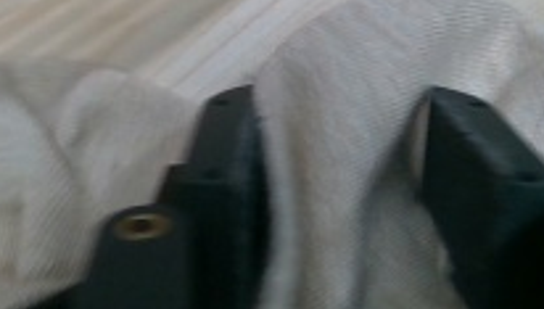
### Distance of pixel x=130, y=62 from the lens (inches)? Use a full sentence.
The photo places pixel x=130, y=62 at a depth of 5.0 inches.

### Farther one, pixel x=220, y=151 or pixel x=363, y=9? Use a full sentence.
As for pixel x=220, y=151 and pixel x=363, y=9, the farther away is pixel x=363, y=9.

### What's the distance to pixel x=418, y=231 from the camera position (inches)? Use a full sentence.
In camera coordinates, pixel x=418, y=231 has a depth of 3.8 inches.

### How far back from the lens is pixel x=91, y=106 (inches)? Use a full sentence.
The camera sees pixel x=91, y=106 at a depth of 4.0 inches.

